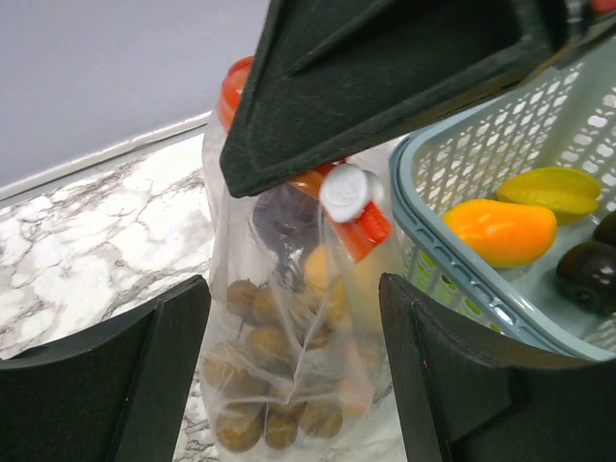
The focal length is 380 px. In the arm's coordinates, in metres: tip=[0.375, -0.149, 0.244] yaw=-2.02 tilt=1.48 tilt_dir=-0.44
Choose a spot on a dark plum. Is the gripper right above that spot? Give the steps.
Dark plum: at (587, 269)
Going straight down, the gripper lands at: (293, 282)
Gap right in the image ≈ 0.243 m
Gap up in the image ≈ 0.092 m
Image right, in the arm's axes = (cos(yaw), sin(yaw)) = (cos(-2.02), sin(-2.02)) = (-0.434, -0.901)
Image up, in the arm's axes = (-sin(yaw), cos(yaw)) = (0.901, -0.434)
Move = gap right × image right + gap up × image up = 0.243 × (-0.434, -0.901) + 0.092 × (0.901, -0.434) = (-0.023, -0.259) m
Goal = tip + move = (0.375, -0.149) + (-0.023, -0.259) = (0.352, -0.408) m
Length of the move = √((-0.023)² + (-0.259)²) = 0.260 m
Lined up (within 0.02 m)? 0.260 ≥ 0.02, so no
